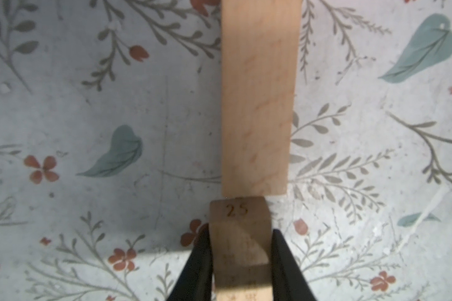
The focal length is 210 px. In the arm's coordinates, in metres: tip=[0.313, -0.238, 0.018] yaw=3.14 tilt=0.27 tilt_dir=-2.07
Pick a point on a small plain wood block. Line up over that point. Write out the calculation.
Small plain wood block: pixel (238, 235)
Going straight down, the gripper lands at: (241, 240)
Offset right in the image ≈ -0.002 m
Offset up in the image ≈ 0.016 m
Image right, in the arm's axes = (cos(yaw), sin(yaw)) = (cos(3.14), sin(3.14)) = (-1.000, 0.002)
Image up, in the arm's axes = (-sin(yaw), cos(yaw)) = (-0.002, -1.000)
Move = offset right · image right + offset up · image up = -0.002 · (-1.000, 0.002) + 0.016 · (-0.002, -1.000) = (0.002, -0.016) m
Goal = tip + move = (0.313, -0.238) + (0.002, -0.016) = (0.315, -0.254) m
Length of the move = √(0.002² + (-0.016)²) = 0.016 m
Lined up before moving (within 0.02 m)? 0.016 < 0.02, so yes
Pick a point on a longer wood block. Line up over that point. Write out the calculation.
Longer wood block: pixel (257, 74)
Going straight down, the gripper lands at: (241, 240)
Offset right in the image ≈ 0.004 m
Offset up in the image ≈ 0.070 m
Image right, in the arm's axes = (cos(yaw), sin(yaw)) = (cos(3.14), sin(3.14)) = (-1.000, 0.002)
Image up, in the arm's axes = (-sin(yaw), cos(yaw)) = (-0.002, -1.000)
Move = offset right · image right + offset up · image up = 0.004 · (-1.000, 0.002) + 0.070 · (-0.002, -1.000) = (-0.004, -0.070) m
Goal = tip + move = (0.313, -0.238) + (-0.004, -0.070) = (0.309, -0.308) m
Length of the move = √((-0.004)² + (-0.070)²) = 0.070 m
Lined up before moving (within 0.02 m)? 0.070 ≥ 0.02, so no
